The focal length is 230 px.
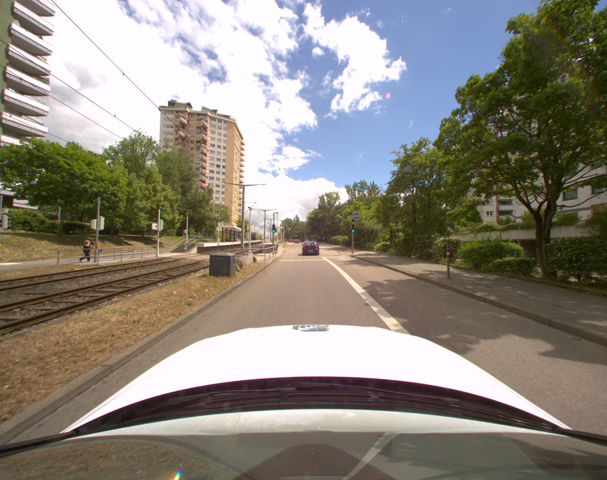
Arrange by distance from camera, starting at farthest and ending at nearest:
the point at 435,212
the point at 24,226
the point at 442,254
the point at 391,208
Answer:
the point at 24,226
the point at 391,208
the point at 435,212
the point at 442,254

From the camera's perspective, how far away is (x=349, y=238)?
41262 mm

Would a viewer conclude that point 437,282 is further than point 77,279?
No

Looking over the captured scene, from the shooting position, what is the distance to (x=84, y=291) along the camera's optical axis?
6.99 meters

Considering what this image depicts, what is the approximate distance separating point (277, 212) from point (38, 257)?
20482mm

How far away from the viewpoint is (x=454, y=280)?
758 centimetres

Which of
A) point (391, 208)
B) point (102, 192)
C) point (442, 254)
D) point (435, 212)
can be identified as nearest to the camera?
point (442, 254)

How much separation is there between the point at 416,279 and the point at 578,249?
410 centimetres

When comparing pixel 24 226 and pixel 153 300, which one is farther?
pixel 24 226

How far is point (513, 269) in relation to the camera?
8.54m

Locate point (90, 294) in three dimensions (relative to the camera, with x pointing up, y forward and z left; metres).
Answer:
(-1.63, 6.73, 6.44)

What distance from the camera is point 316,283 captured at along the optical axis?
7810 millimetres

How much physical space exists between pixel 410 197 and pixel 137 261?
18.5 m

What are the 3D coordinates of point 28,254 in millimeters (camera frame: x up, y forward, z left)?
(-1108, 16504, 20294)

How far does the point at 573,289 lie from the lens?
19.4ft

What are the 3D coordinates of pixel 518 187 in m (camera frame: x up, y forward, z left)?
(1.81, 8.11, -7.53)

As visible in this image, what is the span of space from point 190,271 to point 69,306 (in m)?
5.72

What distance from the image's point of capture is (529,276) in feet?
24.2

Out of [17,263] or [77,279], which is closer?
[77,279]

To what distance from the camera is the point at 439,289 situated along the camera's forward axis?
6742 millimetres

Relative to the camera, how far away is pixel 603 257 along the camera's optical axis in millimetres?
5490

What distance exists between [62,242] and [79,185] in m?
5.44

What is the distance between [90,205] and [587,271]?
3143cm
